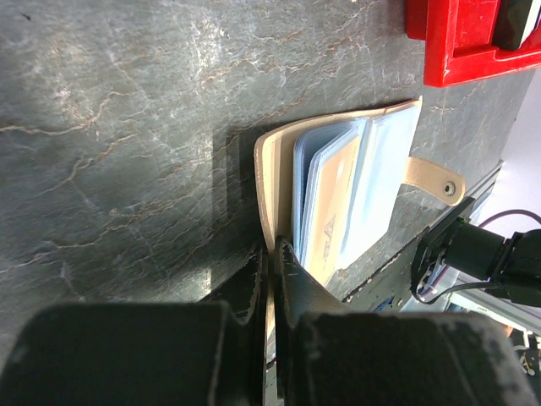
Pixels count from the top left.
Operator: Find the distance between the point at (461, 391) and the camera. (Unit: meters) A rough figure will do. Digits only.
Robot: 0.03
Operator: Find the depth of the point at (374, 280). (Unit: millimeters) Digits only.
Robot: 305
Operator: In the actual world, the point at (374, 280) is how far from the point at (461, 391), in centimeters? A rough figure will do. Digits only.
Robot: 29
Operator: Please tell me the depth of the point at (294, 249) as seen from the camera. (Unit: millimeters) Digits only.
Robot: 143
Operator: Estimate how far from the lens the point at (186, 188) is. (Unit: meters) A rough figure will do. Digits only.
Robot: 0.11
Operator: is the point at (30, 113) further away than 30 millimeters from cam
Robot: Yes
